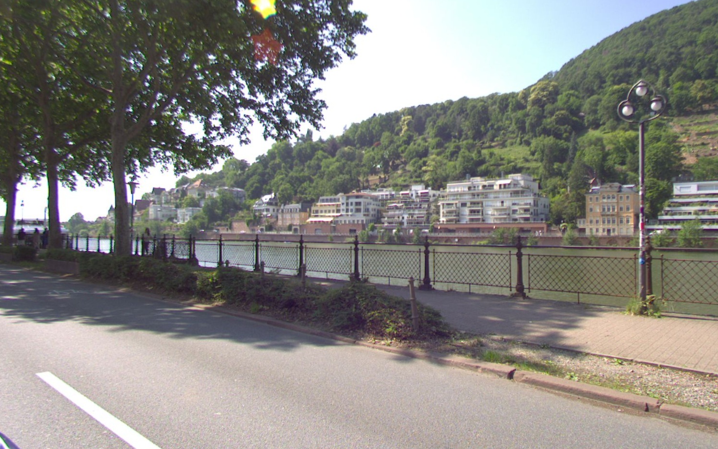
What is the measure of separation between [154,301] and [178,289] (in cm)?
55

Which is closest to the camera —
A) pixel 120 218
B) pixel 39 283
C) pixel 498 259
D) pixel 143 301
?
pixel 498 259

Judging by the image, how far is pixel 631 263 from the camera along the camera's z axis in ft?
28.1

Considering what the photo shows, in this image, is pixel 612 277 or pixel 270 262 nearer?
pixel 612 277

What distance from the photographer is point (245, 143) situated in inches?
990

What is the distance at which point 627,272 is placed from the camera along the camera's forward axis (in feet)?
27.8

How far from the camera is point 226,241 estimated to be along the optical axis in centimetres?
1851

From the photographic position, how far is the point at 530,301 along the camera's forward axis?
9.55m

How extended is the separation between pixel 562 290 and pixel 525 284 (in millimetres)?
829

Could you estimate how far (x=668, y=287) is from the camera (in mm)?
8011

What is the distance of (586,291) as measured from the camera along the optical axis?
9.01 metres

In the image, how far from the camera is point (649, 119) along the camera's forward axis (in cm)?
783

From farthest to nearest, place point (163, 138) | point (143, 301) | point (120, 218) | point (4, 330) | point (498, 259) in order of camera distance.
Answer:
point (163, 138)
point (120, 218)
point (143, 301)
point (498, 259)
point (4, 330)

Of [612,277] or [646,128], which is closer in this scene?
[646,128]

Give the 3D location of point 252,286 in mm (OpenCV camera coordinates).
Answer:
(-2087, 1176, 9701)

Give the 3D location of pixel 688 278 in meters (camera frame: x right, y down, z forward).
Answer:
(5.55, 0.89, 7.74)

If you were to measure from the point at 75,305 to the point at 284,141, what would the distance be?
48.1ft

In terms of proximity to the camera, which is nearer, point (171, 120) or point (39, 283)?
point (39, 283)

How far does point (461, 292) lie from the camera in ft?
37.3

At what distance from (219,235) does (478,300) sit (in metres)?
11.8

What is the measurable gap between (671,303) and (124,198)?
19.7 m

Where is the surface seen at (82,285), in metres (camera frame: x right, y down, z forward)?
(-8.32, 1.78, 15.21)

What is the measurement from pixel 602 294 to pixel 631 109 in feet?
10.8
